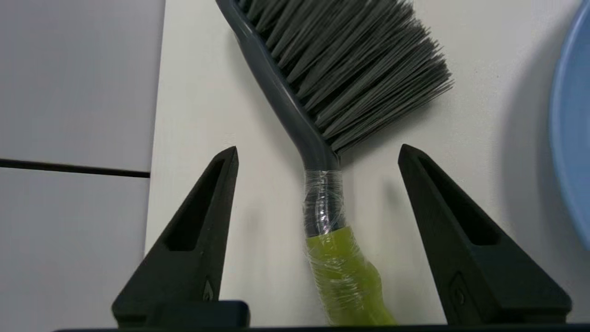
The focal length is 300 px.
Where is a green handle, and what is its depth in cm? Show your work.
Location: (345, 273)
Edge pixels: (319, 292), (377, 271)
Span in the image = sqrt((377 - 319)^2 + (292 - 271)^2) = 62 px
Actual span: about 2.8 cm
Distance from the camera = focal length * actual span / span in the image = 300 * 2.8 / 62 = 13.5 cm
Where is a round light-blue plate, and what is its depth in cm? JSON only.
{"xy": [570, 93], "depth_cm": 11.6}
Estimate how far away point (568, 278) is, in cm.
12.5
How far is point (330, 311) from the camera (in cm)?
13.7
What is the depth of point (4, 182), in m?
0.188
